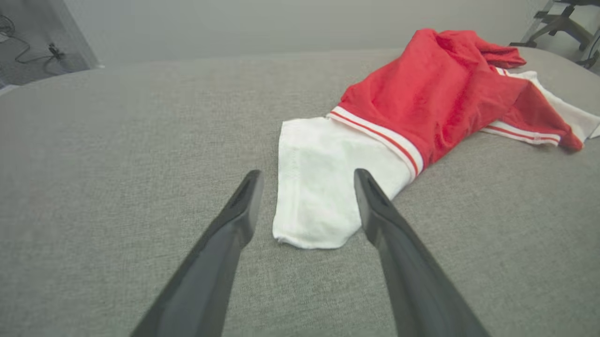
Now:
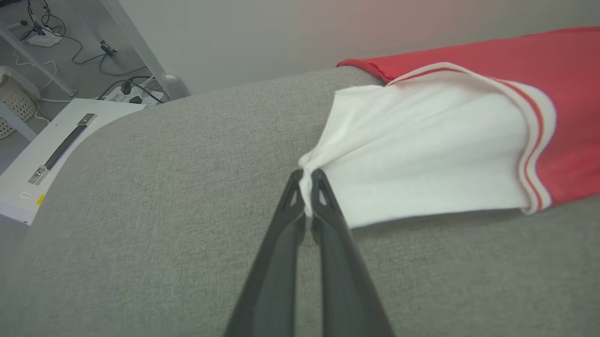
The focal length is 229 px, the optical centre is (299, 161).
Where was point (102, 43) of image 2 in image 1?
[51, 45]
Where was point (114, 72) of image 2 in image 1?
[58, 72]
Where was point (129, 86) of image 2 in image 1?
hidden
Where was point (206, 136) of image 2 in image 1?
[100, 84]
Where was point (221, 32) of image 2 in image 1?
[150, 33]
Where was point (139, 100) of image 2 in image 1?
hidden
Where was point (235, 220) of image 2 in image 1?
[99, 125]
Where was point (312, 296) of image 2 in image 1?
[134, 161]
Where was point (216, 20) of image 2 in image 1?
[145, 22]
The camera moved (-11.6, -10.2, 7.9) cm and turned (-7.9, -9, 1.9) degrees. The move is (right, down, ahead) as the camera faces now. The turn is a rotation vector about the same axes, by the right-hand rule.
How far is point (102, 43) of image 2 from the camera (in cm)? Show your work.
Match in image 1: (51, 45)
Lens distortion: too large to triangulate
Depth ≈ 94.8 cm
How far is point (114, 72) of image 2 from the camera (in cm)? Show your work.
Match in image 1: (58, 72)
Lens distortion: too large to triangulate
Depth ≈ 85.7 cm
